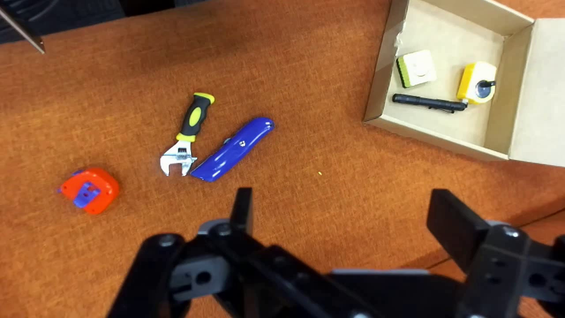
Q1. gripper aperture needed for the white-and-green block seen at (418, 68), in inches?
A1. 2.2 inches

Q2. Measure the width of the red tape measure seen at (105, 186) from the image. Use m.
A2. 0.056 meters

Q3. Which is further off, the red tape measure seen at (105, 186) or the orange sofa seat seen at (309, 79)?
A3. the orange sofa seat

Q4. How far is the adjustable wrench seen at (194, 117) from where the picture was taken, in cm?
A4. 44.7 centimeters

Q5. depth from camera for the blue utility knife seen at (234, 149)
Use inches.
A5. 17.9 inches

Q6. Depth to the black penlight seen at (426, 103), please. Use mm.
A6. 529 millimeters

